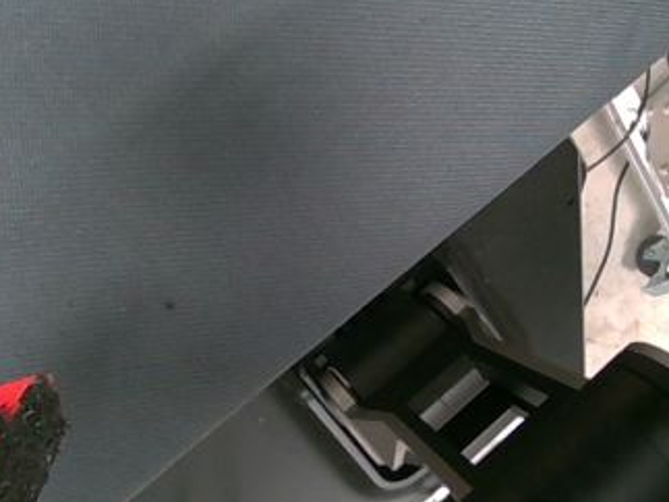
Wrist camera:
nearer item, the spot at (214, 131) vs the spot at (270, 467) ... The spot at (214, 131)
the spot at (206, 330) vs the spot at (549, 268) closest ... The spot at (206, 330)
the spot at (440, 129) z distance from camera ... 17 cm
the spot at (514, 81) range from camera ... 18 cm
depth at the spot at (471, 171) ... 18 cm
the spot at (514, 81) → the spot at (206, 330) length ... 9 cm
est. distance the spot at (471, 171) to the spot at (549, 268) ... 71 cm
